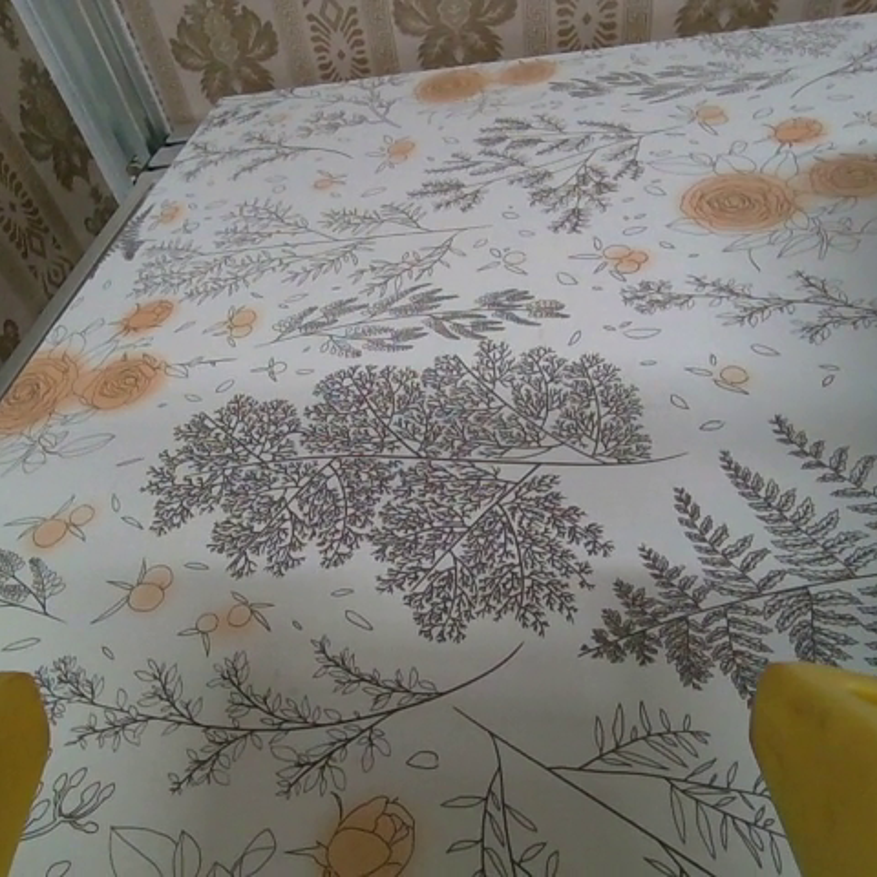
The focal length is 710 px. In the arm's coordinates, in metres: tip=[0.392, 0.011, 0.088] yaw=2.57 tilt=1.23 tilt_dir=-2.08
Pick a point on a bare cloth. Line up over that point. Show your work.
Bare cloth: pixel (432, 457)
Going straight down, the gripper lands at: (461, 850)
Offset right in the image ≈ 0.000 m
Offset up in the image ≈ 0.105 m
Image right, in the arm's axes = (cos(yaw), sin(yaw)) = (cos(2.57), sin(2.57)) = (-0.841, 0.541)
Image up, in the arm's axes = (-sin(yaw), cos(yaw)) = (-0.541, -0.841)
Move = offset right · image right + offset up · image up = 0.000 · (-0.841, 0.541) + 0.105 · (-0.541, -0.841) = (-0.057, -0.088) m
Goal = tip + move = (0.392, 0.011) + (-0.057, -0.088) = (0.335, -0.077) m
Length of the move = √((-0.057)² + (-0.088)²) = 0.105 m
Lined up already (within 0.02 m)? 0.105 ≥ 0.02, so no
